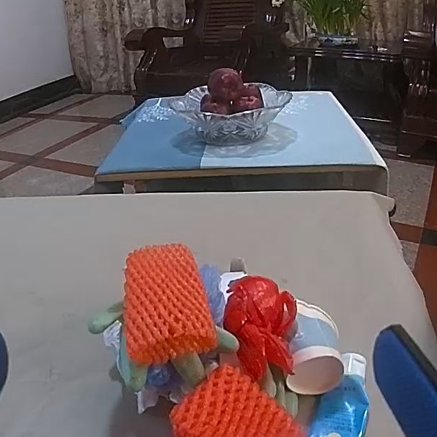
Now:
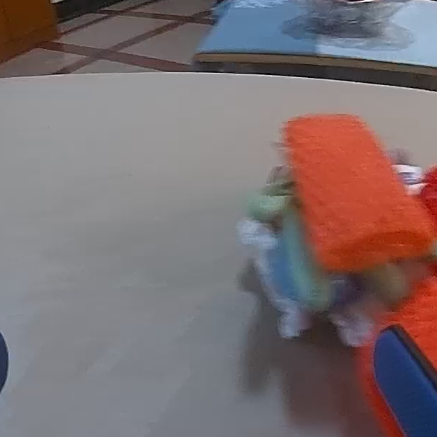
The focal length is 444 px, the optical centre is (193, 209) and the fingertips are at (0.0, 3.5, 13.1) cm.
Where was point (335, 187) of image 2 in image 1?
[146, 305]
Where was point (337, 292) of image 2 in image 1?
[158, 378]
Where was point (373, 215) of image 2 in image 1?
[166, 325]
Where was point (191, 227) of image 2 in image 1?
[76, 334]
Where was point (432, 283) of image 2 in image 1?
[224, 368]
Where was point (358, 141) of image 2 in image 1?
[175, 267]
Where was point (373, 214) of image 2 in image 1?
[166, 324]
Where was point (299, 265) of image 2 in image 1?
[126, 361]
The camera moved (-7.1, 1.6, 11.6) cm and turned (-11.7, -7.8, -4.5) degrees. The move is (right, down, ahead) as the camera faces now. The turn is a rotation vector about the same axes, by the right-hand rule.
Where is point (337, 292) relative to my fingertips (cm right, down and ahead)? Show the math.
Match in image 1: (158, 378)
Lens distortion: too large to triangulate
Estimated depth ≈ 24.6 cm
Right of the camera ≈ 8.4 cm
Down from the camera ≈ 4.8 cm
Offset = (right, down, depth) - fingertips = (8.4, 4.8, 24.6) - (0.0, 3.5, 13.1) = (8.4, 1.3, 11.5) cm
Would the fingertips close on that exact spot? no
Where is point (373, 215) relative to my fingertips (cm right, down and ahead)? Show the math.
Match in image 1: (166, 325)
Lens distortion: too large to triangulate
Estimated depth ≈ 21.4 cm
Right of the camera ≈ 9.2 cm
Down from the camera ≈ 0.3 cm
Offset = (right, down, depth) - fingertips = (9.2, 0.3, 21.4) - (0.0, 3.5, 13.1) = (9.2, -3.2, 8.3) cm
Would the fingertips close on that exact spot? no
